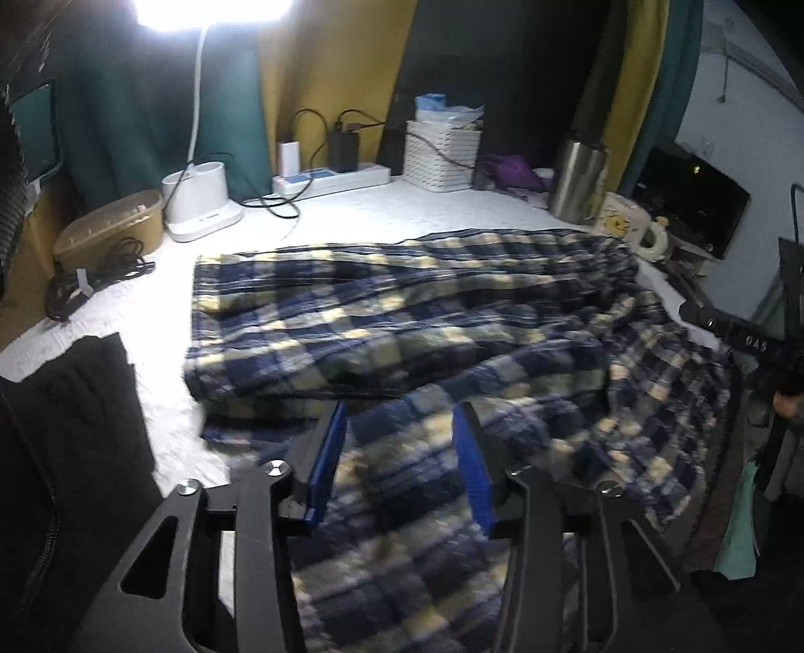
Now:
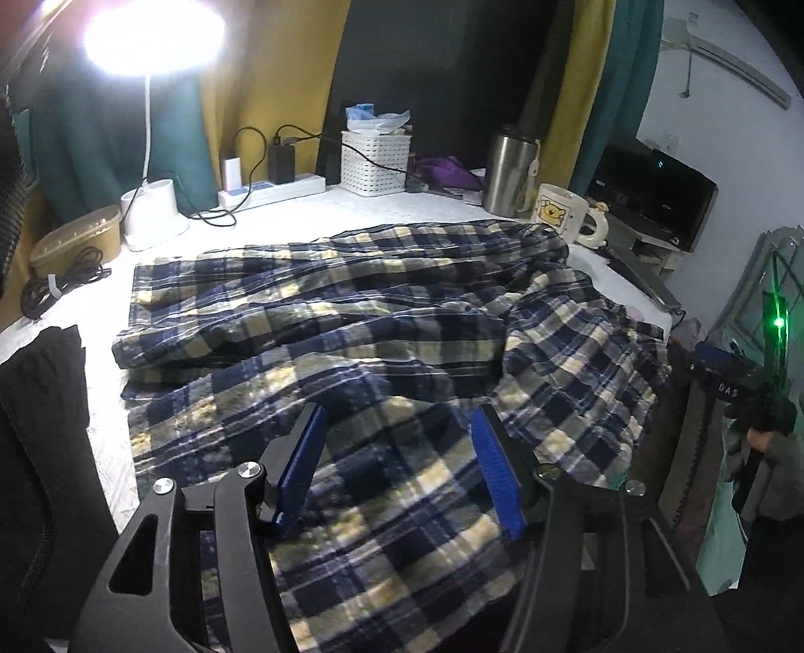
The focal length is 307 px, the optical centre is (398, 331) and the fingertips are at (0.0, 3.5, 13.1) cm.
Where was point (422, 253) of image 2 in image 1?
[524, 268]
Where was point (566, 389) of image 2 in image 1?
[659, 417]
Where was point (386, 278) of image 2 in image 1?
[493, 294]
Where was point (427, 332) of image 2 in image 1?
[562, 365]
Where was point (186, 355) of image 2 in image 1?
[293, 388]
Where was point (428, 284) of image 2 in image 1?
[530, 301]
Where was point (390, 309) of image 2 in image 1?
[511, 333]
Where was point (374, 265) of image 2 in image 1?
[483, 280]
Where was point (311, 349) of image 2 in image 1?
[469, 389]
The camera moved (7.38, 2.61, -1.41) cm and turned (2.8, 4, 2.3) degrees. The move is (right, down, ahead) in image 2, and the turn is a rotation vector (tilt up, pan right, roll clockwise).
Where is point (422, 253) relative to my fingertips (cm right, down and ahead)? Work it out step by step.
In image 1: (524, 268)
Lens distortion: too large to triangulate
Depth by eye ≈ 29.6 cm
Right of the camera = (x - centre x) * depth / focal length = (422 - 398) * 29.6 / 307 = 2.3 cm
Down from the camera = (y - centre y) * depth / focal length = (253 - 331) * 29.6 / 307 = -7.5 cm
Offset = (right, down, depth) - fingertips = (2.3, -7.5, 29.6) - (0.0, 3.5, 13.1) = (2.3, -11.0, 16.5) cm
Would the fingertips close on that exact spot? no
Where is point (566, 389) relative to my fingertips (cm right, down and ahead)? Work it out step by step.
In image 1: (659, 417)
Lens distortion: too large to triangulate
Depth by eye ≈ 19.9 cm
Right of the camera ≈ 12.4 cm
Down from the camera ≈ 4.3 cm
Offset = (right, down, depth) - fingertips = (12.4, 4.3, 19.9) - (0.0, 3.5, 13.1) = (12.4, 0.8, 6.8) cm
Would the fingertips close on that exact spot? no
